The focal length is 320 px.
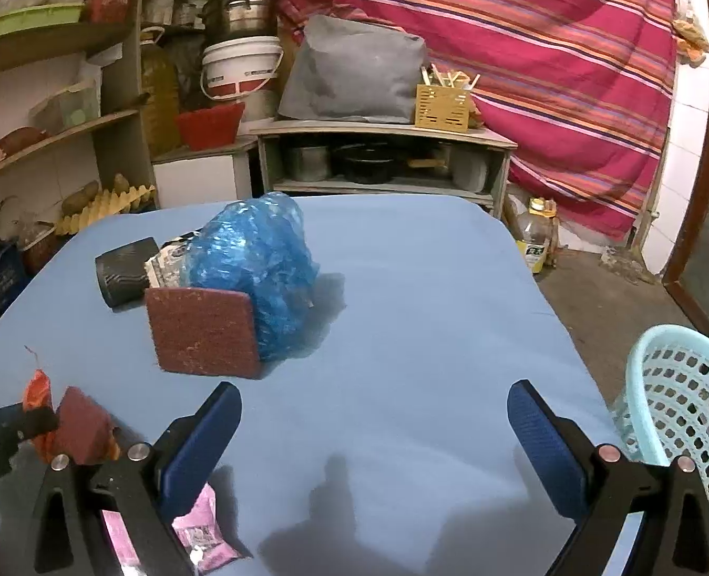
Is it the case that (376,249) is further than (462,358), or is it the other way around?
(376,249)

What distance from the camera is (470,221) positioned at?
415 mm

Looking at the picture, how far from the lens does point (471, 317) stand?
26.2 centimetres

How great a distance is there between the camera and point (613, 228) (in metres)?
1.23

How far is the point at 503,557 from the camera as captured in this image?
10.8cm

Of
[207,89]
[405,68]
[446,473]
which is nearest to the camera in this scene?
[446,473]

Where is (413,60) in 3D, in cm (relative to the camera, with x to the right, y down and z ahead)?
(16.1, -66.3, 76.3)

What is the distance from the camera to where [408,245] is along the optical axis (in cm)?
35.9

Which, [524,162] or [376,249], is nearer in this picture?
[376,249]

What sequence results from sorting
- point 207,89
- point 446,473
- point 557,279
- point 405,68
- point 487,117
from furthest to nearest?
point 557,279 > point 487,117 > point 207,89 > point 405,68 > point 446,473

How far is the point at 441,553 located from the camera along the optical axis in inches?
4.59

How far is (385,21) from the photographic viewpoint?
0.91 metres

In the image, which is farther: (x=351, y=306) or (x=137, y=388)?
(x=351, y=306)

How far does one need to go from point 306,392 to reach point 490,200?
893 millimetres

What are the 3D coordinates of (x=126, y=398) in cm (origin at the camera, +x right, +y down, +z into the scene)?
(-17.3, 8.1, 19.1)

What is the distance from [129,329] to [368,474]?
24.8 centimetres

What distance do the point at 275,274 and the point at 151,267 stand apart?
0.367 feet

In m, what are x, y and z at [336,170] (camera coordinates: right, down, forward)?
(-0.063, -0.388, 1.026)

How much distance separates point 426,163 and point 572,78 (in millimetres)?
794

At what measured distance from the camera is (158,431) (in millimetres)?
172

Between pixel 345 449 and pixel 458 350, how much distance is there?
11.3 cm

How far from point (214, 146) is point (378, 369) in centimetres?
91.4

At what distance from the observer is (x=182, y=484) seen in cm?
6.3
